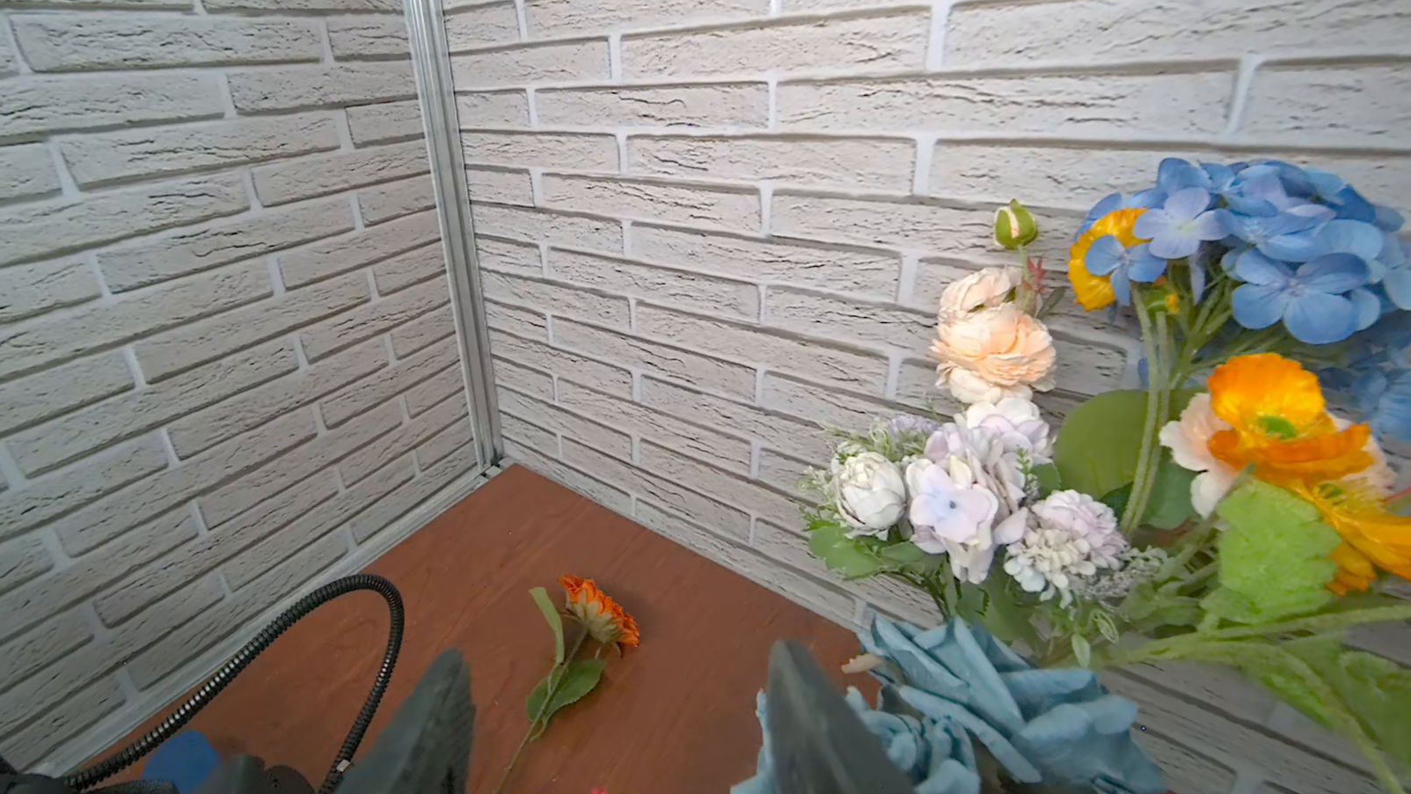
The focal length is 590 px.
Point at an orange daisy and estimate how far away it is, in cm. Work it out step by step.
Location: (603, 617)
Opposite edges: (562, 578), (630, 645)
Span in pixels = √((630 - 562)² + (645 - 578)²) = 95 px
Physical span ≈ 10.2 cm
Depth = focal length · physical span / span in pixels = 590 · 10.2 / 95 = 63.3 cm
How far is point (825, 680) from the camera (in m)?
0.085
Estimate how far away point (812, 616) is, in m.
0.670
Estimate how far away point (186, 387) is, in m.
0.649
